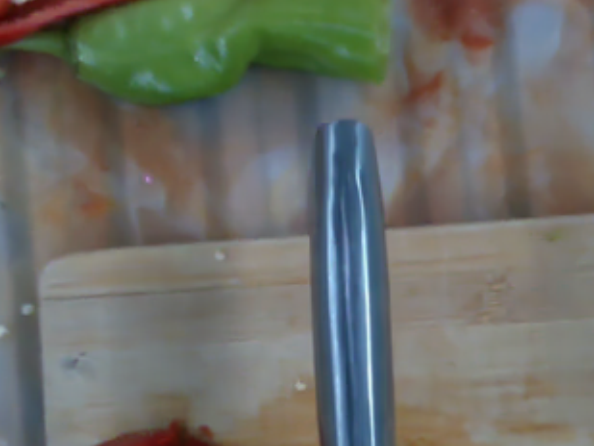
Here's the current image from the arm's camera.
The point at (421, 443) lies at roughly 32 cm from the camera.
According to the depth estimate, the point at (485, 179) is 34 cm from the camera.
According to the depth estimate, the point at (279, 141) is 35 cm from the camera.
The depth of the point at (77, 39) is 34 cm.
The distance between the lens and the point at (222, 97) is 36 cm.
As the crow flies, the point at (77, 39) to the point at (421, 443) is 20 cm.
